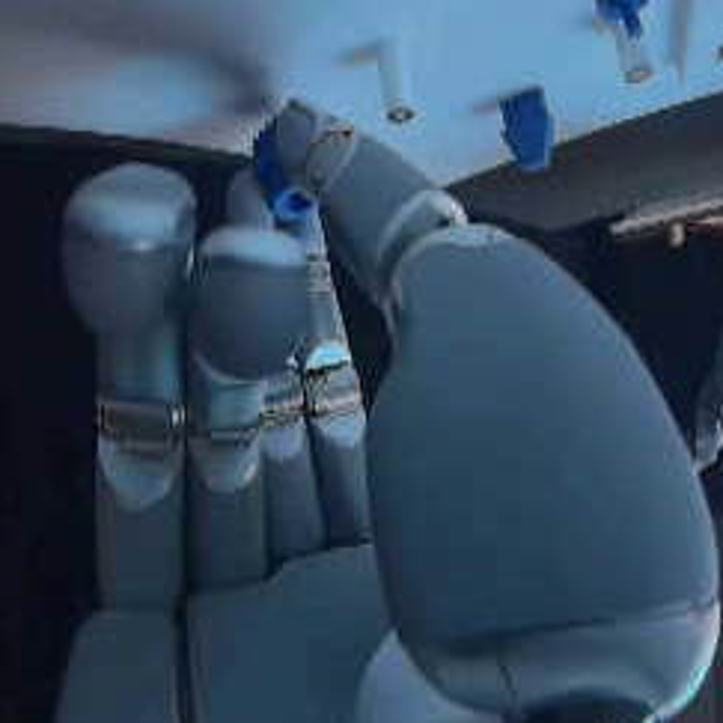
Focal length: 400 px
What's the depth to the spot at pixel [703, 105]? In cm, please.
14.7 cm
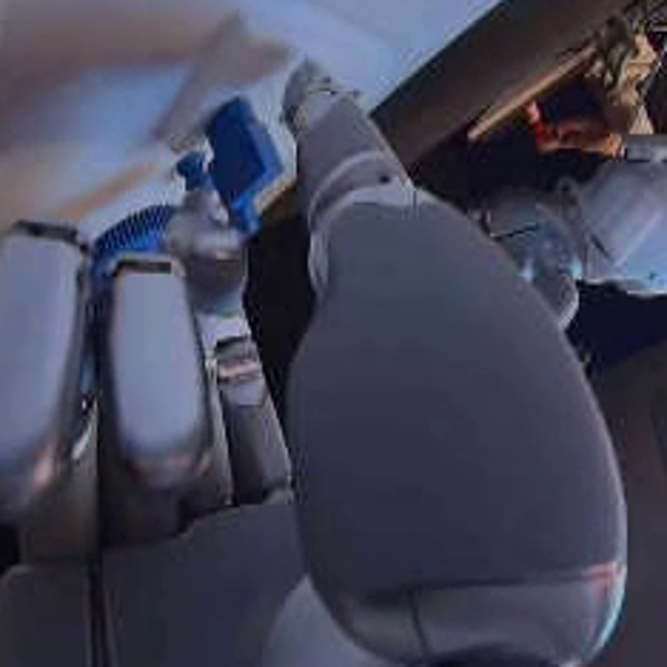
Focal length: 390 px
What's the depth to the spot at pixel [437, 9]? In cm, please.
14.5 cm
